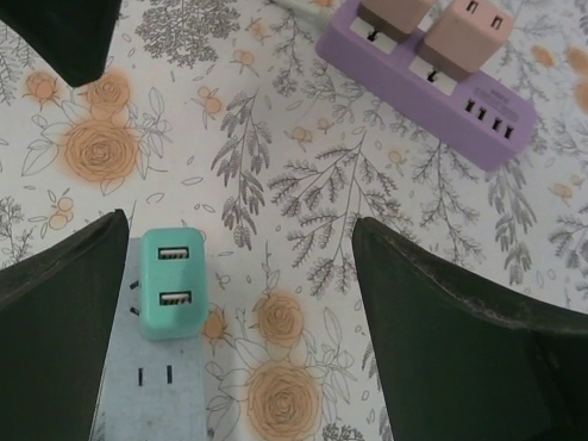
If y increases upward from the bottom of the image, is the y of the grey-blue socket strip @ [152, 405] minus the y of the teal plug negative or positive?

negative

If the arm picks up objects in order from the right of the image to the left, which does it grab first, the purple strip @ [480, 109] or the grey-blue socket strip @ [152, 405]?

the purple strip

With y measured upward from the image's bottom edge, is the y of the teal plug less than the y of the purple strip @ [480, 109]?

yes

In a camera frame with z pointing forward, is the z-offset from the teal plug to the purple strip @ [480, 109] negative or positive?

positive

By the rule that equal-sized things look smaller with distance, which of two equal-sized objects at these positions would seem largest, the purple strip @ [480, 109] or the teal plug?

the teal plug

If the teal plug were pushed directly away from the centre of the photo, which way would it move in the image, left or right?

left

